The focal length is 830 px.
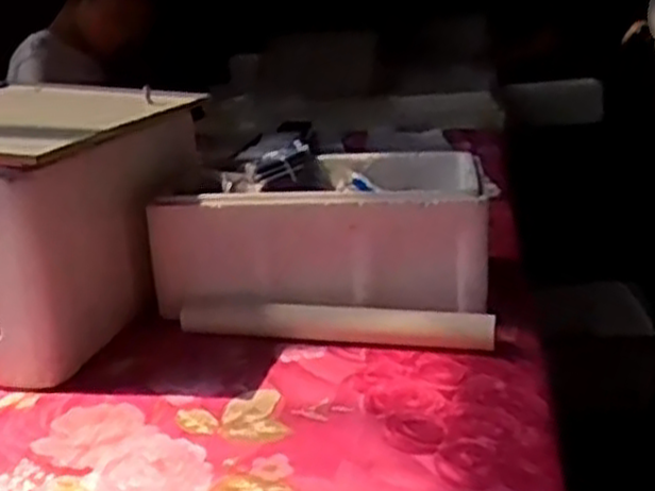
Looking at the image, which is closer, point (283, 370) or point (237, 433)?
point (237, 433)

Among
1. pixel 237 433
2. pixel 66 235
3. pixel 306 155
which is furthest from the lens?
pixel 306 155

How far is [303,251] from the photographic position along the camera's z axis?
909 mm

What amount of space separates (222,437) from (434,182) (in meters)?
0.482

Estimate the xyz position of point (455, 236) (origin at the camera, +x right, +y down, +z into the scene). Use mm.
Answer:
(137, -10, 883)

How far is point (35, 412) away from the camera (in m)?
0.792

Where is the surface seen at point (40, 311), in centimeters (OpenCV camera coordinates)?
(-28.1, 6.5, 81.5)

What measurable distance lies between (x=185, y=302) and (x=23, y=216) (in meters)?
0.227

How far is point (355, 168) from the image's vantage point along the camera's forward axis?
108.7 centimetres

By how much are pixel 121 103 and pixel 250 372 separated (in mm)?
408

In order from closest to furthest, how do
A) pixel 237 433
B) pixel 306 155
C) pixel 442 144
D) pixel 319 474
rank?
pixel 319 474
pixel 237 433
pixel 306 155
pixel 442 144

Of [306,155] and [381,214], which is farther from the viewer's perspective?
[306,155]

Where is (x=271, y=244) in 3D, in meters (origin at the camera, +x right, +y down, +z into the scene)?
(-0.061, -0.001, 0.911)

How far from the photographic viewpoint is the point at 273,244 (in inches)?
35.92

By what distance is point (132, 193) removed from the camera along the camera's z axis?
951 mm

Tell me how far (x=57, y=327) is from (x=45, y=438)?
12.4 cm

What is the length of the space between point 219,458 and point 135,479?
71 mm

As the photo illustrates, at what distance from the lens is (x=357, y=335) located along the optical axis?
2.981ft

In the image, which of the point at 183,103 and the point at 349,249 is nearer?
the point at 349,249

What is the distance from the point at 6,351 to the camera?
0.828 meters

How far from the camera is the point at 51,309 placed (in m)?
0.825

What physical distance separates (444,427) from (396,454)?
0.059 m

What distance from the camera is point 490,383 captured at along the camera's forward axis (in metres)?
0.801
